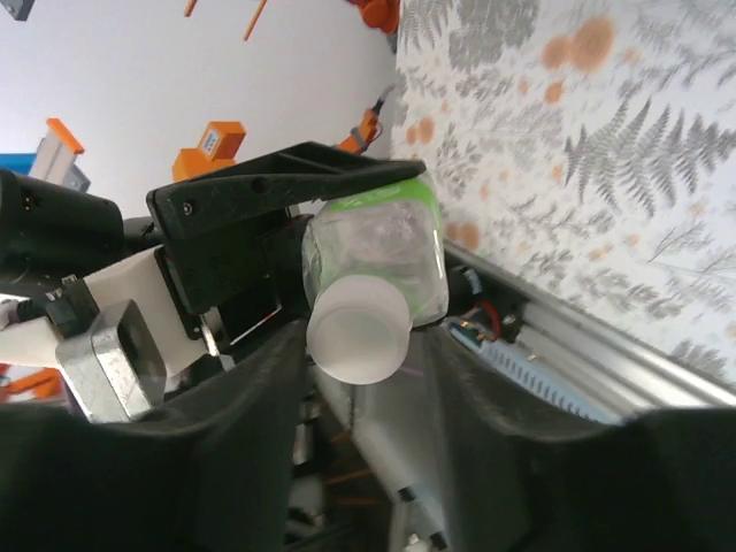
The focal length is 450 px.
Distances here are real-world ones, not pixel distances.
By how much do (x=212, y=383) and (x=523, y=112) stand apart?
0.505m

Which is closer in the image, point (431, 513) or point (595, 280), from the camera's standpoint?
point (595, 280)

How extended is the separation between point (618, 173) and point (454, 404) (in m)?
0.401

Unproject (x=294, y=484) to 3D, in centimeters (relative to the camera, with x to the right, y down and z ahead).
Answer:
(-44.3, 123.9, 265.0)

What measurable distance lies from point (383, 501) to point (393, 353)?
121.46 inches

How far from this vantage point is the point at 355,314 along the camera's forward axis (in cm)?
13.3

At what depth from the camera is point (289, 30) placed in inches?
27.48

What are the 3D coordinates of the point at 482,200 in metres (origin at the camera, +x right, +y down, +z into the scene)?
(0.146, -0.096, 0.587)

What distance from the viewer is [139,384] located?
174mm

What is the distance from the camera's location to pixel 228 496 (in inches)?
2.74

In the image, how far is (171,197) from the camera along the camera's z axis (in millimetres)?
187

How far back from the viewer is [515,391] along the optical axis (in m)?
0.089

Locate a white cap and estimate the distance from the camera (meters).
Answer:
(357,334), 0.135 meters

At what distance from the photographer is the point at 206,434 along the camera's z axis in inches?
2.38

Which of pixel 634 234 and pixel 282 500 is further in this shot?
pixel 634 234

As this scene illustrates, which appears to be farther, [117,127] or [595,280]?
[117,127]

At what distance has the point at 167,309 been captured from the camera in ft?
0.705

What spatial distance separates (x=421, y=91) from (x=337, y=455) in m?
2.553
